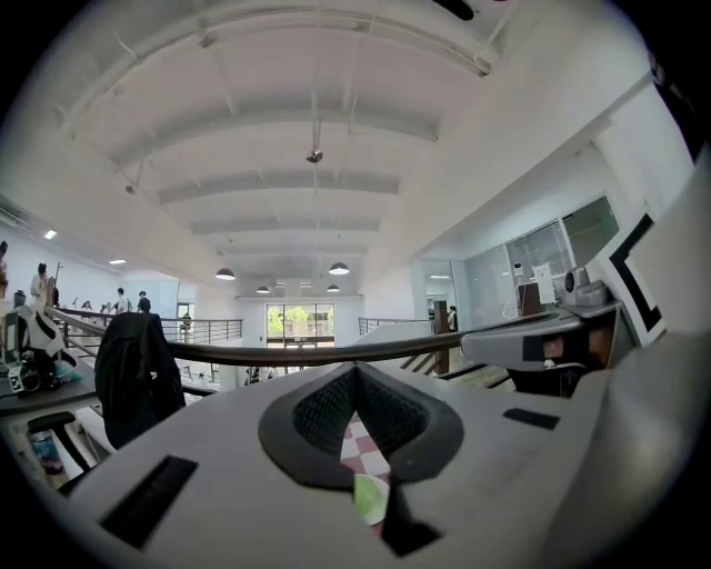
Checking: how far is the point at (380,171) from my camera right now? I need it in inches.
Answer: 114.5
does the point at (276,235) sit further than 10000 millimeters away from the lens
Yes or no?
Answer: no
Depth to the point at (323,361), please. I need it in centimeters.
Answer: 63.9
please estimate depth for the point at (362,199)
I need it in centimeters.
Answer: 361.1
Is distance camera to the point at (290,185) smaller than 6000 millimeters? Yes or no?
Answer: yes
